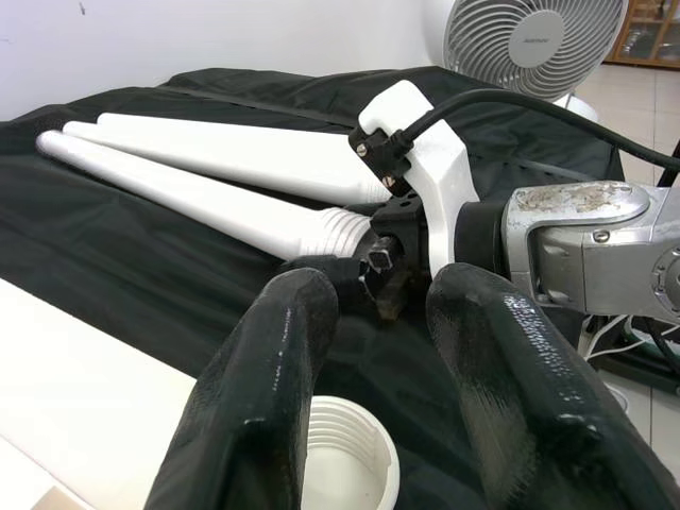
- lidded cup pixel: not found
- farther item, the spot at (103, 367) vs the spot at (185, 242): the spot at (185, 242)
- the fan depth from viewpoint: 54.7 cm
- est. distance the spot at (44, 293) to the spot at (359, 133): 23.3 cm
